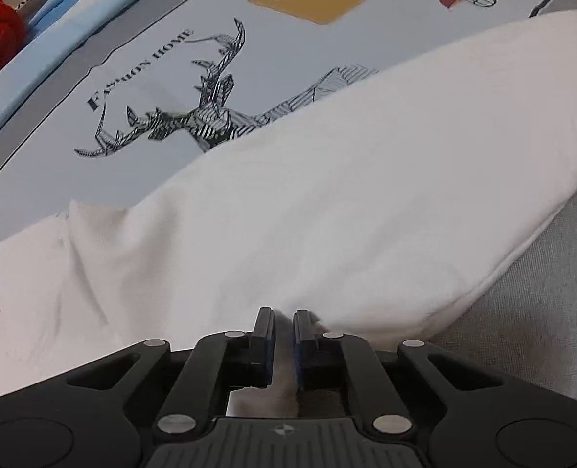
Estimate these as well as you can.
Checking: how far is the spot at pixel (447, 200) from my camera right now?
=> roughly 17.3 cm
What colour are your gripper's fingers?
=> My gripper's fingers are black.
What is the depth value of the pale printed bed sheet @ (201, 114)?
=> roughly 24.3 cm
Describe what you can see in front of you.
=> A piece of plain white fabric lies loosely across a pale grey surface with dark printed drawings on it. The black fingers of my gripper are at the bottom edge, right by a fold of the white fabric. There is a darker grey area at the lower right and a strip of light blue at the top left.
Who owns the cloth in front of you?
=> The photo can't tell me that.
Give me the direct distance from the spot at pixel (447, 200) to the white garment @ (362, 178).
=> roughly 4.6 cm
